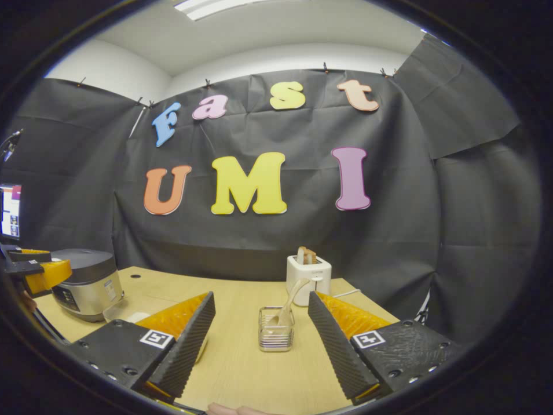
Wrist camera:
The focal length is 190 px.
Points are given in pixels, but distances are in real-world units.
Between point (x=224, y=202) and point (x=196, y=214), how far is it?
Best guess: 167 mm.
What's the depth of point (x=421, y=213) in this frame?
Somewhere near 708 mm.
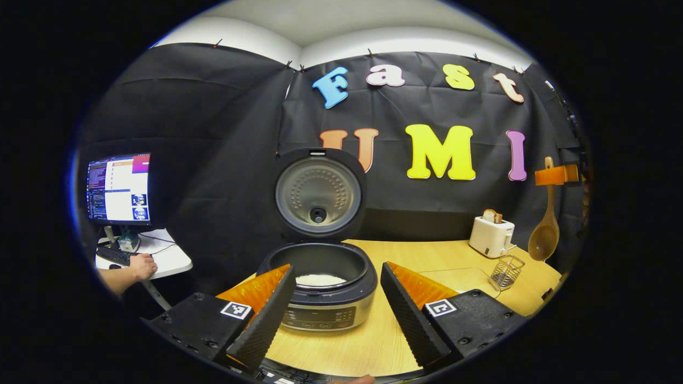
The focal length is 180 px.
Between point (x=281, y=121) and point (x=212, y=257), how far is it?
Best guess: 1000 mm.
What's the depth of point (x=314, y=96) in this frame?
Somewhere near 926 mm.
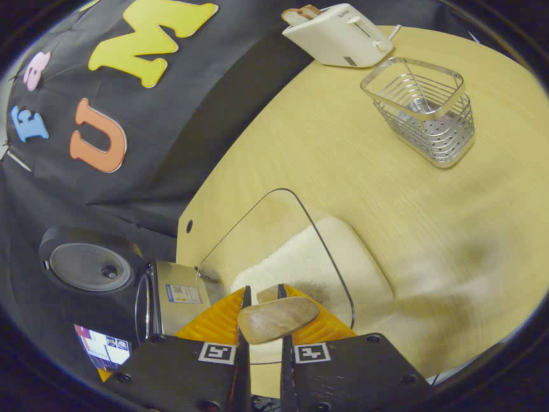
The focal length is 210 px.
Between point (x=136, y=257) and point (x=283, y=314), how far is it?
Best guess: 393 mm.
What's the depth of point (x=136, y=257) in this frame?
Somewhere near 352 mm.
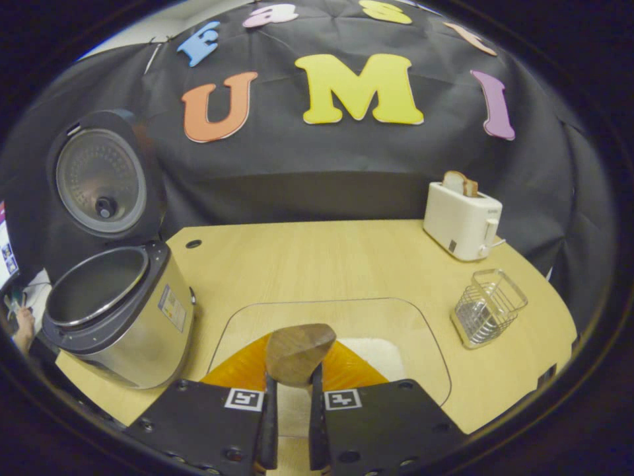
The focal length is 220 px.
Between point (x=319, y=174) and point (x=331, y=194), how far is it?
Best guess: 82 mm.
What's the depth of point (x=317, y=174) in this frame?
Somewhere near 676 mm.
